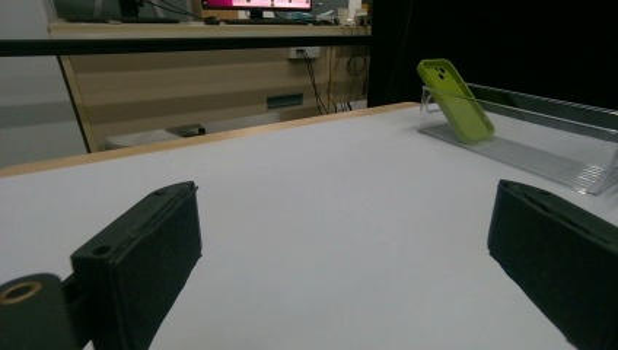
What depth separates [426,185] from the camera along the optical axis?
0.355 metres

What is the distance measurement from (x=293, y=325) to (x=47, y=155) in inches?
56.05

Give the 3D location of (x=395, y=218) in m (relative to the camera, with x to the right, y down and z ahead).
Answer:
(0.081, 0.040, 0.296)

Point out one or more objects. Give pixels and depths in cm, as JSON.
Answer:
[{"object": "phone case", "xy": [455, 98], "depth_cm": 45.4}]

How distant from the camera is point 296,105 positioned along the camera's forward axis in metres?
1.735

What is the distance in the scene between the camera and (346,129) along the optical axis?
1.743 ft

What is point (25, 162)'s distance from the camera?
1167mm

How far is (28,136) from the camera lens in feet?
3.743

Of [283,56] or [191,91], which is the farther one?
[283,56]

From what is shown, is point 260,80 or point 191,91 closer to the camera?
point 191,91

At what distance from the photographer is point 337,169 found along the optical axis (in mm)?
388

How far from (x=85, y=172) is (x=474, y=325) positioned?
41.2cm

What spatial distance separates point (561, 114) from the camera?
39.4 cm

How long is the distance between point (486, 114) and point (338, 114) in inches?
12.21

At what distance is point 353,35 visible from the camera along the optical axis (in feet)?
4.432

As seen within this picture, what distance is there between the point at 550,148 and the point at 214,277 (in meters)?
0.393

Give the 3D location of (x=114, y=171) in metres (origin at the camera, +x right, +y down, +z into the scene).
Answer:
(-0.231, -0.004, 0.372)

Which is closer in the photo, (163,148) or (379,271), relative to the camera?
(379,271)
